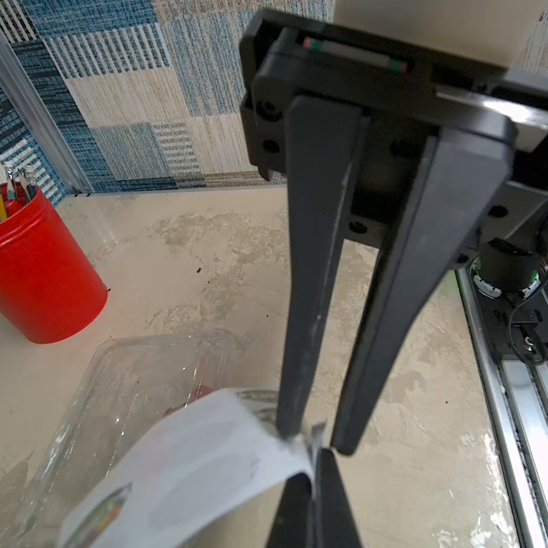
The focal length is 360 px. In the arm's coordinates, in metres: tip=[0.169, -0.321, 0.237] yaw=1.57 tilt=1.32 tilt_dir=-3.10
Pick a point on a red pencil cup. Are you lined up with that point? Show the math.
Red pencil cup: pixel (24, 263)
Where the gripper would land, going straight down: below the picture
Offset right in the picture ≈ -0.334 m
Offset up in the picture ≈ 0.250 m
Picture right, in the arm's axes = (cos(yaw), sin(yaw)) = (cos(1.57), sin(1.57)) = (0.001, 1.000)
Picture up, in the arm's axes = (-sin(yaw), cos(yaw)) = (-1.000, 0.001)
Move = offset right × picture right + offset up × picture up = -0.334 × (0.001, 1.000) + 0.250 × (-1.000, 0.001) = (-0.250, -0.334) m
New position = tip + move = (0.169, -0.321) + (-0.250, -0.334) = (-0.081, -0.655) m
Distance to move = √((-0.250)² + (-0.334)²) = 0.417 m
Lined up (within 0.02 m)? 0.417 ≥ 0.02, so no
